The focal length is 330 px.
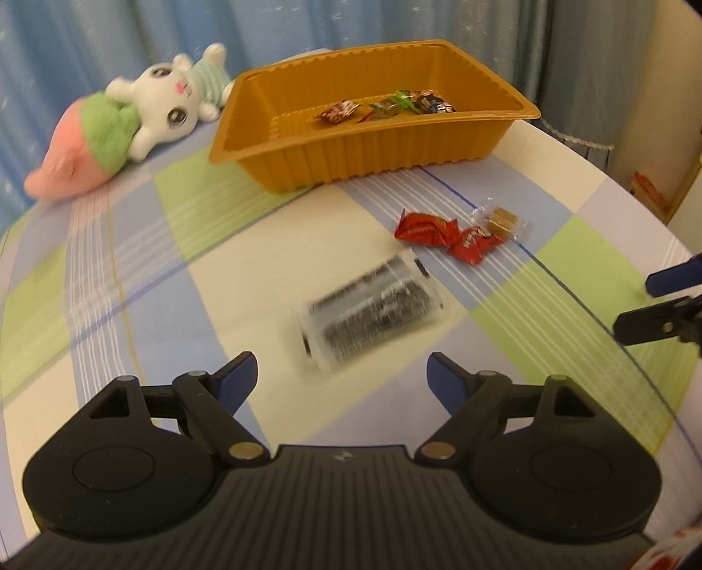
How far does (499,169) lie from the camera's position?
274 millimetres

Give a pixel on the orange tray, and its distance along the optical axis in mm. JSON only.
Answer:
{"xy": [364, 154], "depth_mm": 253}

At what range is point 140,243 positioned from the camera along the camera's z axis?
11.10 inches

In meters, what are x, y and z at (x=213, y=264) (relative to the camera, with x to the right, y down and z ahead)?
(-0.106, -0.012, 0.253)

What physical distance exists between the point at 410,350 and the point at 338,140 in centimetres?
15.8

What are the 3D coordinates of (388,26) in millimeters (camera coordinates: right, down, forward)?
(120, -667, 671)

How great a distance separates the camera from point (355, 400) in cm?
18.0

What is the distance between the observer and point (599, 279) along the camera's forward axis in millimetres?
194

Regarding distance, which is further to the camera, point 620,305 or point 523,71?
point 523,71

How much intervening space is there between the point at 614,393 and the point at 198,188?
0.406 metres

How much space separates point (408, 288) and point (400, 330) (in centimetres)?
2.6

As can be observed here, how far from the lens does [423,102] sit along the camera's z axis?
0.311 metres

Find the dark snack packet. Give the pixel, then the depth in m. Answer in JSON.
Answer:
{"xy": [371, 314], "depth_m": 0.188}

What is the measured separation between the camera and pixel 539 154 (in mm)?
282

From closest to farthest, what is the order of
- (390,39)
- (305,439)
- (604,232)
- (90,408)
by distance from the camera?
(90,408), (305,439), (604,232), (390,39)

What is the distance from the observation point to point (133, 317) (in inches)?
9.18

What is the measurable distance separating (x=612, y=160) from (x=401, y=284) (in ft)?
4.749

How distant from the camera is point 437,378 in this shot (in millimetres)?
122

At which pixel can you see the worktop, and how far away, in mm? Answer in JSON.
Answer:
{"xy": [534, 337], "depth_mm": 182}

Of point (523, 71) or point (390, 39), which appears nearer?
point (390, 39)
